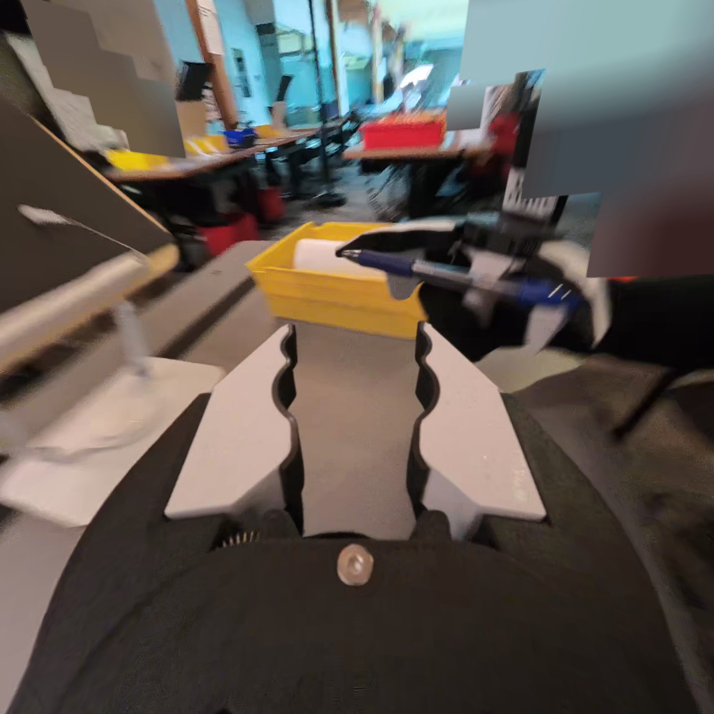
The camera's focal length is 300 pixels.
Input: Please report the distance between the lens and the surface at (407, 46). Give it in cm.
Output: Around 492.9cm
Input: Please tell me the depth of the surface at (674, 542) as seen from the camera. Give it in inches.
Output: Around 10.8in
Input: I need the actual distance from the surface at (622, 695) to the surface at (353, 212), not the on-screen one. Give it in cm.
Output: Around 376.4cm
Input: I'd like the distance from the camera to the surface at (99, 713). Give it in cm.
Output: Around 3.6cm
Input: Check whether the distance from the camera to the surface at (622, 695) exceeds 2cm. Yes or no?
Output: Yes
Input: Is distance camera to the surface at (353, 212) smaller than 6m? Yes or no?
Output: Yes
